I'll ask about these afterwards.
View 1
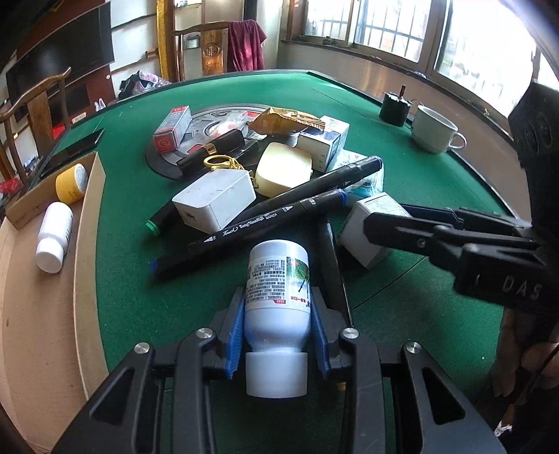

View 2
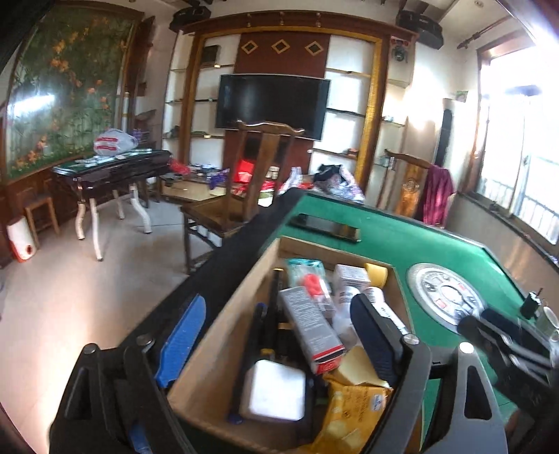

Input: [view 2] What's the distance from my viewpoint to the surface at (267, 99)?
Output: around 193.9 centimeters
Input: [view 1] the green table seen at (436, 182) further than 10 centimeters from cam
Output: yes
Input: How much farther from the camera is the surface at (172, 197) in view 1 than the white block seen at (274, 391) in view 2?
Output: 4.7 centimeters
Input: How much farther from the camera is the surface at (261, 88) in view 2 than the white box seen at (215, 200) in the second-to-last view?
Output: 176.6 centimeters
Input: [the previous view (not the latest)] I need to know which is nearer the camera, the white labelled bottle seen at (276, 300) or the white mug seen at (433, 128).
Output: the white labelled bottle
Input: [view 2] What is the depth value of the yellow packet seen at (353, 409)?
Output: around 11.5 centimeters
